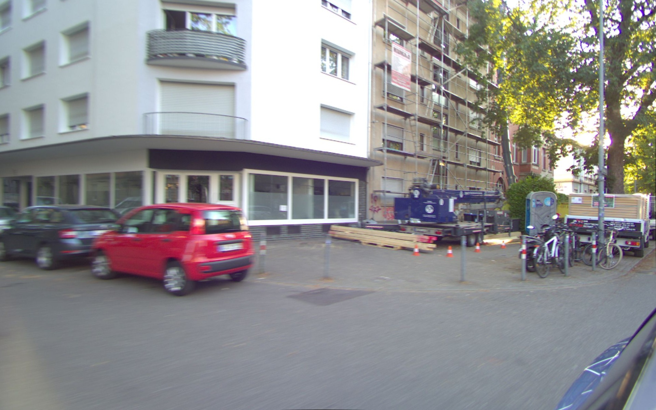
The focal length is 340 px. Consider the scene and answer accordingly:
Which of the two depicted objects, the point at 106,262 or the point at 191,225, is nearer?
the point at 191,225

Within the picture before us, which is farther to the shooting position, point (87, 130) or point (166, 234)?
point (87, 130)

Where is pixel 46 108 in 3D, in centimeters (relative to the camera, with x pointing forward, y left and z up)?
(1494, 1220, 394)

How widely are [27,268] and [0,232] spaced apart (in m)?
1.69

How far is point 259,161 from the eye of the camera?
12.7 meters

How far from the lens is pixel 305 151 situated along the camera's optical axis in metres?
12.5

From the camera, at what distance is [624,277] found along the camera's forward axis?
802 cm

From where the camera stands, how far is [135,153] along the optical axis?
40.0 feet

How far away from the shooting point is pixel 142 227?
631 centimetres

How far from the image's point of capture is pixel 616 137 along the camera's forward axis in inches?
638

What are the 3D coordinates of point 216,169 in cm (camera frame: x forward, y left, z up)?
(1252, 397, 111)

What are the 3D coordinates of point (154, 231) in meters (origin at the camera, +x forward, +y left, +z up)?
(6.21, 3.09, -0.53)

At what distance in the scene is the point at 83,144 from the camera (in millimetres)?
11465

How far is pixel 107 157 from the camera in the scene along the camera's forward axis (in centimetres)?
1302

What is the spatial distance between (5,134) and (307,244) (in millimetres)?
17661

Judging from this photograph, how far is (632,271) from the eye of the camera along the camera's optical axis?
349 inches

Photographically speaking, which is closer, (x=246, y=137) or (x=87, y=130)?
(x=246, y=137)

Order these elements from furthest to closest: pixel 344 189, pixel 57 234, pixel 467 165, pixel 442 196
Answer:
pixel 467 165 > pixel 344 189 > pixel 442 196 > pixel 57 234

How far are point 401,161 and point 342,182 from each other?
3576mm

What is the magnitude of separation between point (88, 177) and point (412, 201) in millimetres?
13029

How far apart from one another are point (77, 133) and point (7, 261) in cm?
658

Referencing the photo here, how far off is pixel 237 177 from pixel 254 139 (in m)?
2.24

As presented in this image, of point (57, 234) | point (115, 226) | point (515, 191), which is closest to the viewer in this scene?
point (115, 226)
